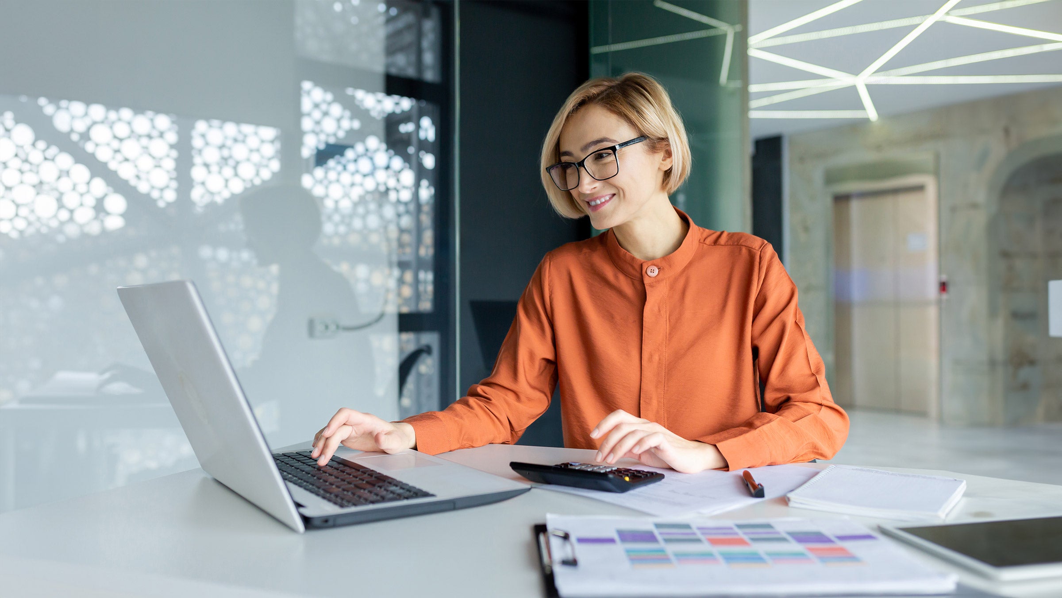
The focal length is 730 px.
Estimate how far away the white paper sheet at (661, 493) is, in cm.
98.0
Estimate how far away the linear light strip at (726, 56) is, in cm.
347.7
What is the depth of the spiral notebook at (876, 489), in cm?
92.4
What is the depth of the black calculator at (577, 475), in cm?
99.6
